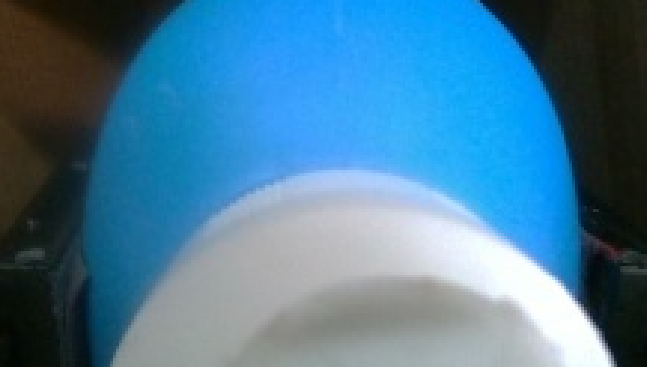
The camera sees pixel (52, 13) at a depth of 13 centimeters.
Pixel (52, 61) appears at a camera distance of 13 centimeters.
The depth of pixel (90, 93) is 14 centimeters.
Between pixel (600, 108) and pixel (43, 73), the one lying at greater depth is pixel (43, 73).
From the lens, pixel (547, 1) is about 11 centimeters away.
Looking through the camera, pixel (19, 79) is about 11 centimeters away.
